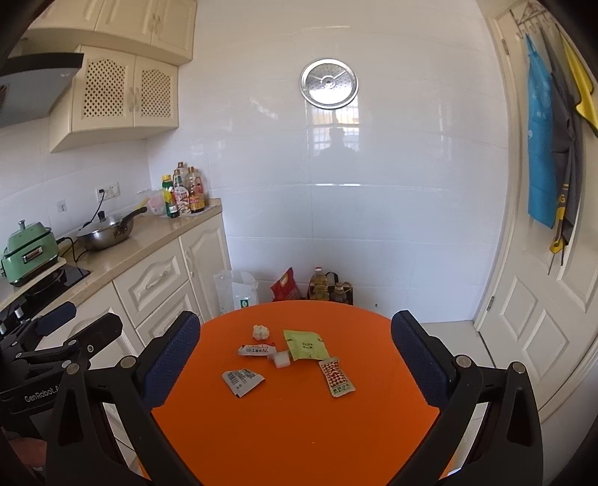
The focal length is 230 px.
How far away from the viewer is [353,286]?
1384mm

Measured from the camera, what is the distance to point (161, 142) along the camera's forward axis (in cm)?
126.0

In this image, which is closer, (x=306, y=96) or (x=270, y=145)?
(x=306, y=96)

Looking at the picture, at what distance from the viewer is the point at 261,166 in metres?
1.217

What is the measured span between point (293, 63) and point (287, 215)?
877 millimetres

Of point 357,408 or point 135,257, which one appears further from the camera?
point 135,257

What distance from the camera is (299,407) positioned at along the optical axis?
0.311m

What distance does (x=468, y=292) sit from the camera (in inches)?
48.10

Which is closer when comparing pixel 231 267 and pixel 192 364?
pixel 192 364

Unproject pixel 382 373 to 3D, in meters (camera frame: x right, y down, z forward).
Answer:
(0.164, 0.234, 0.358)

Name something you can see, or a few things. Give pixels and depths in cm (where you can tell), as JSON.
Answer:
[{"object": "white-and-red sachet", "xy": [257, 350], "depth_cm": 41.5}, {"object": "round orange table", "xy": [299, 430], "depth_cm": 26.9}, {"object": "green packet", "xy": [306, 345], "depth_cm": 41.6}, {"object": "crumpled paper ball", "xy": [260, 332], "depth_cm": 45.5}, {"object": "red-patterned sachet", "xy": [337, 376], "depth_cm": 36.5}, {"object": "white door", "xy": [542, 300]}]

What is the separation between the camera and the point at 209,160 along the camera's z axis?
125.7cm

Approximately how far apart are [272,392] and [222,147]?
126.2 centimetres

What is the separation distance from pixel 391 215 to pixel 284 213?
1.974 feet

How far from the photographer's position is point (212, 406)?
306mm

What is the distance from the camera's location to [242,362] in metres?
0.403

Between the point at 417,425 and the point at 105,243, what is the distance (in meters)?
1.163

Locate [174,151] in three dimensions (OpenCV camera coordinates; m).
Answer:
(-0.777, -0.623, 1.271)
